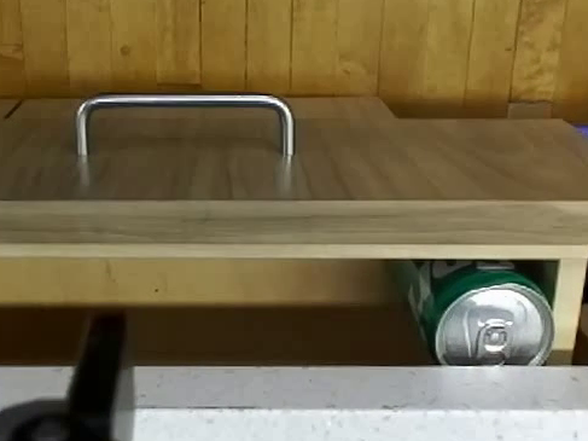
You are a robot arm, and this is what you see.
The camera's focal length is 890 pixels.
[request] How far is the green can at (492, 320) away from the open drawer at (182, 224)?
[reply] 0.146 metres
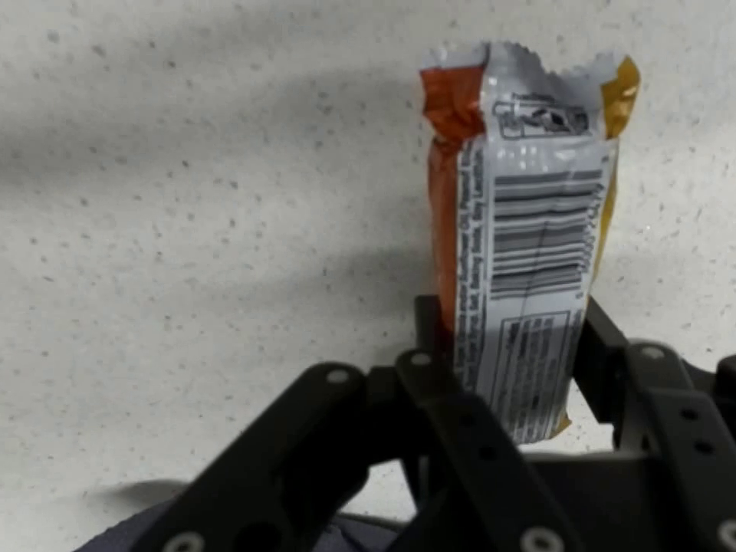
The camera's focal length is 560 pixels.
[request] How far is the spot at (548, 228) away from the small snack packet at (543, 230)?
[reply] 0.001 metres
